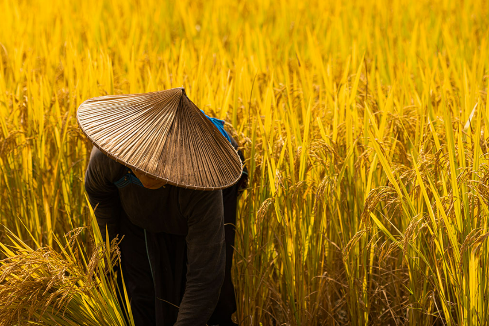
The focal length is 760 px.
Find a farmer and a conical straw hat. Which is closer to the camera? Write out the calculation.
Farmer: pixel (165, 204), depth ≈ 221.1 cm
Conical straw hat: pixel (161, 138), depth ≈ 196.3 cm
Depths: 196.3 < 221.1
Closer: conical straw hat
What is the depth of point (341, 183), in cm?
247.1
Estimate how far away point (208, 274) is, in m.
2.133
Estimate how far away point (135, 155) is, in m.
1.920
